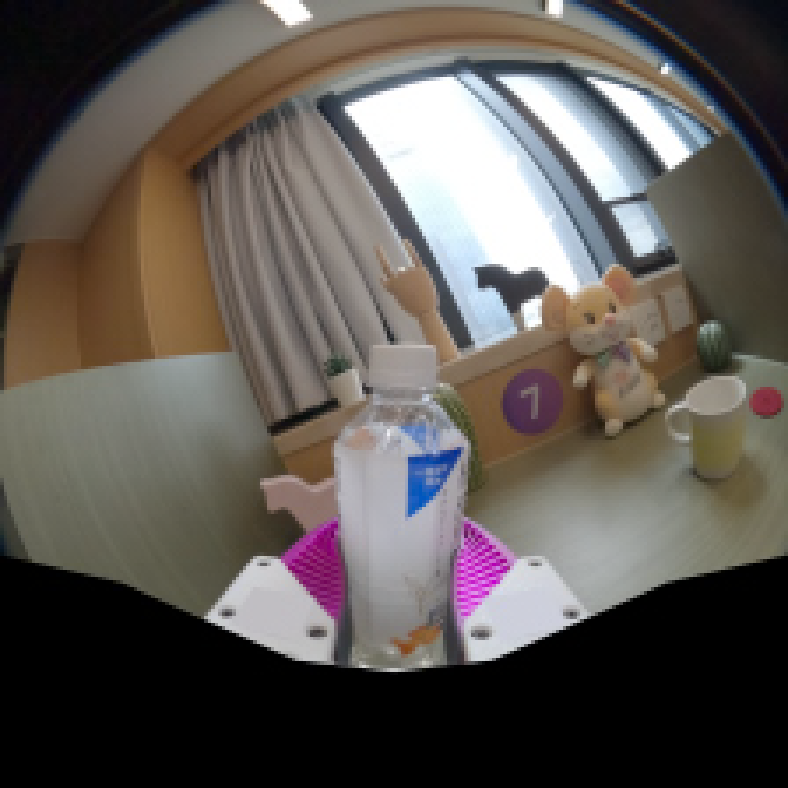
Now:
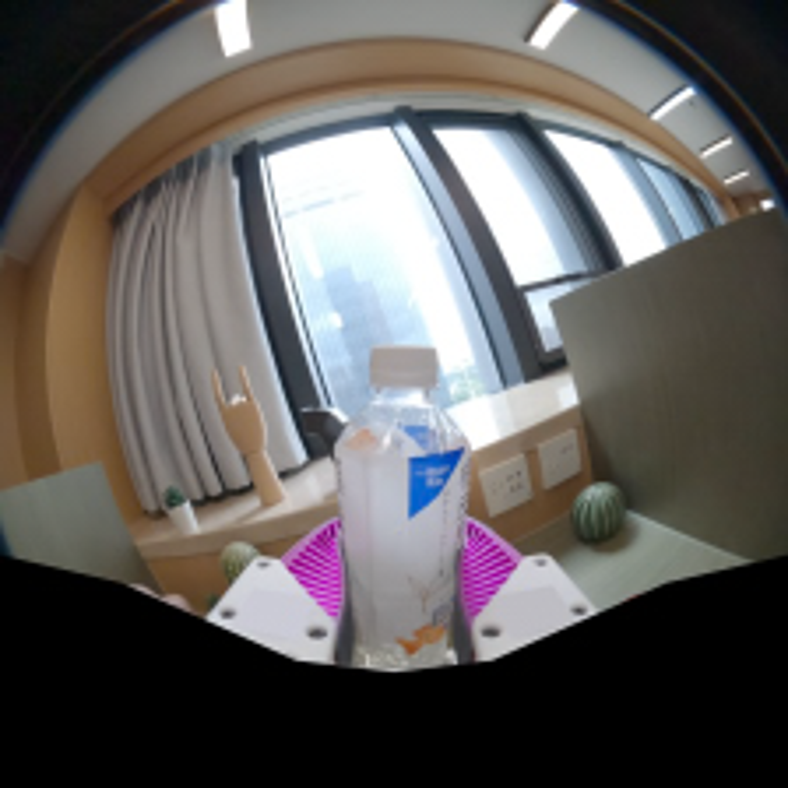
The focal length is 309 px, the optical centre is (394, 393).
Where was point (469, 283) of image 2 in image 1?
[562, 198]
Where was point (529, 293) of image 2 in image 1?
[614, 208]
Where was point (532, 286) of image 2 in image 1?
[616, 202]
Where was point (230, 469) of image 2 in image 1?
hidden
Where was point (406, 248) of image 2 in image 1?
[501, 170]
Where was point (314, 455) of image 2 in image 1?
hidden
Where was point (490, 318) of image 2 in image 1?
[587, 227]
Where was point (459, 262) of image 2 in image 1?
[549, 181]
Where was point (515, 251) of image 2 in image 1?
[594, 173]
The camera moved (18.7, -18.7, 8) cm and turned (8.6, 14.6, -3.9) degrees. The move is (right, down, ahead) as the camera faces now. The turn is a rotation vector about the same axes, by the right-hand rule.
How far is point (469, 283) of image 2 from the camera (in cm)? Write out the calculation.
Same point in image 1: (562, 198)
Lens distortion: too large to triangulate
Depth ≈ 115.3 cm
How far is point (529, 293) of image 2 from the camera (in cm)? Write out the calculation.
Same point in image 1: (614, 208)
Lens distortion: too large to triangulate
Depth ≈ 107.4 cm
